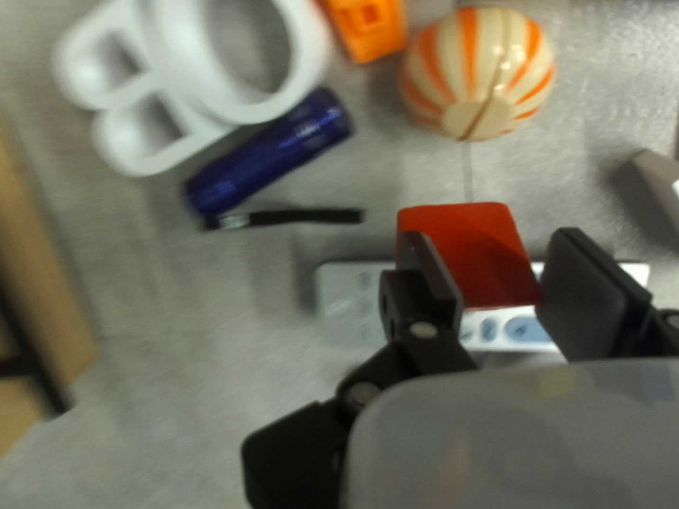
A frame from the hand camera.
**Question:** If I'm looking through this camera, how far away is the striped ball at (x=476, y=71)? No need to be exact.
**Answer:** approx. 168 millimetres

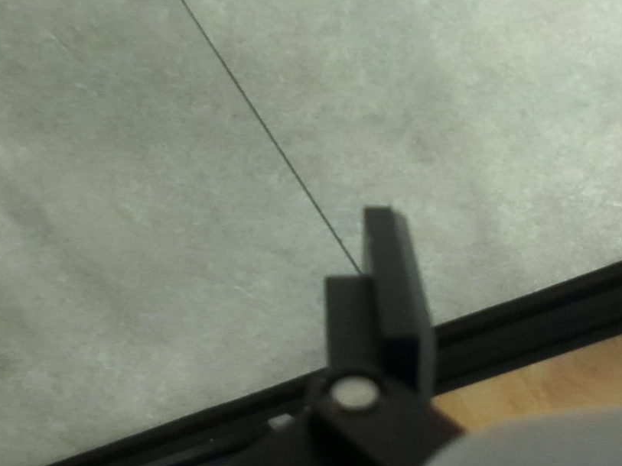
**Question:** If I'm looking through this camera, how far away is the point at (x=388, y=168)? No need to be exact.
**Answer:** approx. 283 millimetres

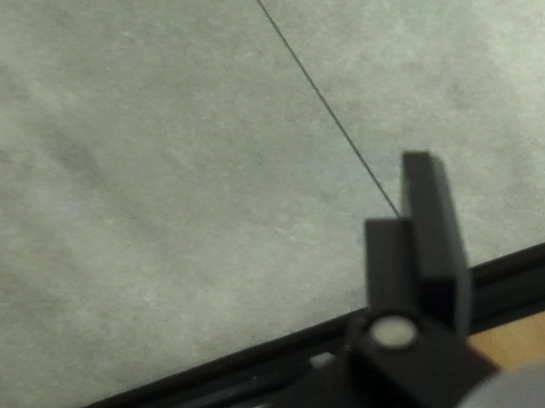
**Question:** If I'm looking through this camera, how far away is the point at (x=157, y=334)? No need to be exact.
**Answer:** approx. 357 millimetres

